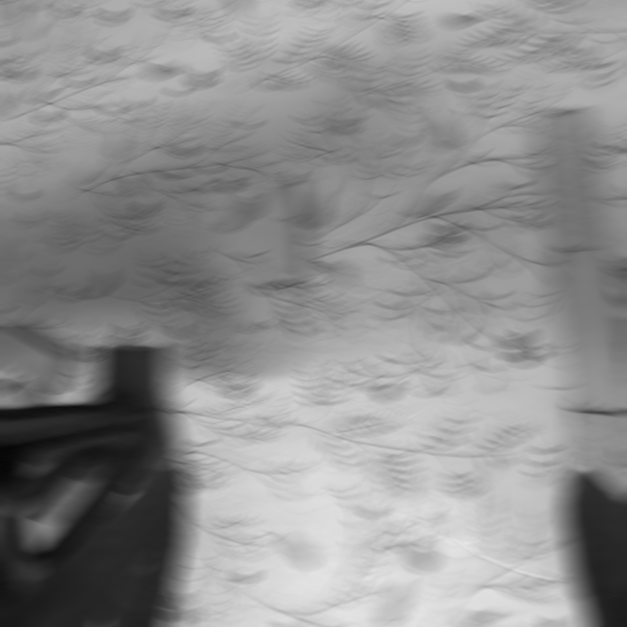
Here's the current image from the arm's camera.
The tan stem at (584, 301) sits 17 cm from the gripper's fingertips.
